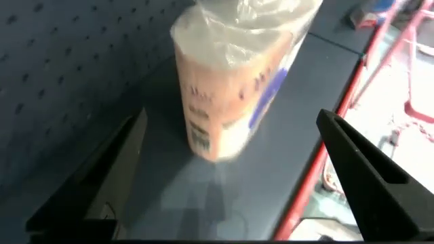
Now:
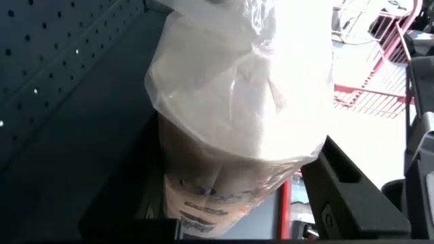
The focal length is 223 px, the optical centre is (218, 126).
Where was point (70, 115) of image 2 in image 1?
[162, 77]
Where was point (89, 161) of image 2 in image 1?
[167, 113]
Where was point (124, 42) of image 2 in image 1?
hidden
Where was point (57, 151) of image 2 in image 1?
[148, 100]
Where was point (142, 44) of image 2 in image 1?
hidden
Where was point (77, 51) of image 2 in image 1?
hidden
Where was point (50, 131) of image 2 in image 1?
[147, 85]
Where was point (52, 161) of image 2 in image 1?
[144, 106]
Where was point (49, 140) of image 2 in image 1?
[145, 92]
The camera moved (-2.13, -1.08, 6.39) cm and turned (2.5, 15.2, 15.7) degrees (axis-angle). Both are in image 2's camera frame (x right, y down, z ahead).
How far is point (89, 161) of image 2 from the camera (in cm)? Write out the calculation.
Same point in image 1: (167, 113)
Lens distortion: small
With the camera's turn undone = (167, 113) rotated by (-2.5, -15.2, -15.7) degrees = (99, 146)
Shift in y = 146 - 161 = -15 px
Pixels from centre = 146 - 126 = 20 px
Depth = (focal length * move down - pixels from centre * move ahead) / shift = (223 * (-1.08) - 20 * 6.39) / (-15) = (-240.84 - 127.8) / (-15) = -368.64 / (-15) = 24.6 cm
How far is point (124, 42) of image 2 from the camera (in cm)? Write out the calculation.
Same point in image 1: hidden, so can't triangulate
Depth: about 35.7 cm
